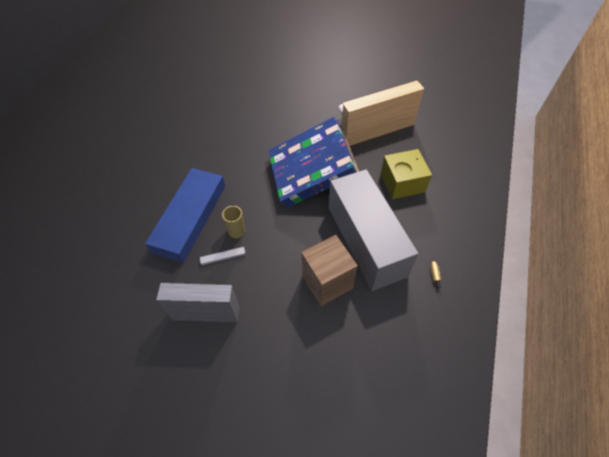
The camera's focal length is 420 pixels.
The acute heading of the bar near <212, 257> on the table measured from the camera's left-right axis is 15 degrees.
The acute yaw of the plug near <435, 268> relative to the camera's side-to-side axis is 90 degrees.
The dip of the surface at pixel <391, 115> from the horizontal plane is 90 degrees.
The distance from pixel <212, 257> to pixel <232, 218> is 71 mm.
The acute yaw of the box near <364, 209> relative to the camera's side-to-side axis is 69 degrees.
